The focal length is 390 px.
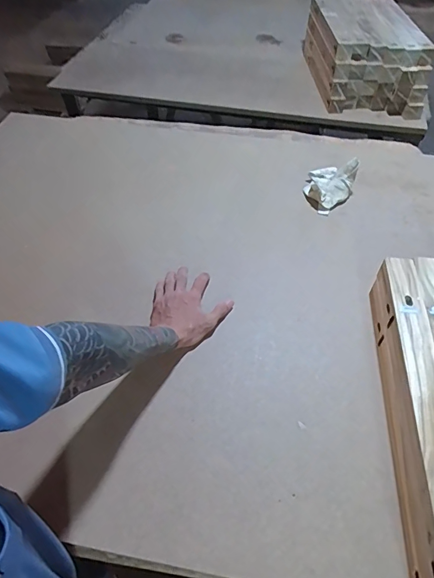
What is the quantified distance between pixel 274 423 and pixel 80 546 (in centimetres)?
28.7

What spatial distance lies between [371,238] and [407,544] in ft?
1.745

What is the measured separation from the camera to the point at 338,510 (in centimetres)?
47.8

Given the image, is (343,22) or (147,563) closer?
(147,563)

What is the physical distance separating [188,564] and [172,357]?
269 millimetres

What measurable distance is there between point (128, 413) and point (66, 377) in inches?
8.86

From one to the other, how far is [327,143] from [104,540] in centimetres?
93.9

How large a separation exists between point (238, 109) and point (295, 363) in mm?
880

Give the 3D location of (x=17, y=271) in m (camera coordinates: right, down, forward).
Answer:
(-0.607, -0.051, 1.210)

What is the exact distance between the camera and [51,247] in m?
1.276

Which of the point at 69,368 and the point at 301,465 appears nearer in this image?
the point at 69,368

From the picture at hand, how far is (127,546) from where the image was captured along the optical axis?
46.0 centimetres

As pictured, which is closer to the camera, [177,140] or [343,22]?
[177,140]

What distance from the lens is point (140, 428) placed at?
1.809ft

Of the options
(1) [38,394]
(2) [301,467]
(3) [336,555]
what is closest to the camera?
(1) [38,394]

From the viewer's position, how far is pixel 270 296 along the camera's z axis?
0.700m

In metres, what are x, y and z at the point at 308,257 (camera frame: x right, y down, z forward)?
(0.176, -0.059, 0.759)

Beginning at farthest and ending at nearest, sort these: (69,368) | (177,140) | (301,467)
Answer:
(177,140) > (301,467) > (69,368)

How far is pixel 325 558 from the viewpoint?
450 mm

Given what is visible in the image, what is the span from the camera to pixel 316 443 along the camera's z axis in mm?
531

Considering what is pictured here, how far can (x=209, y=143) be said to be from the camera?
1.006 metres

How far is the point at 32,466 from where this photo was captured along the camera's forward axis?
2.026ft

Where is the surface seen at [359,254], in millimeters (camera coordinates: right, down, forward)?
(277, -66, 760)
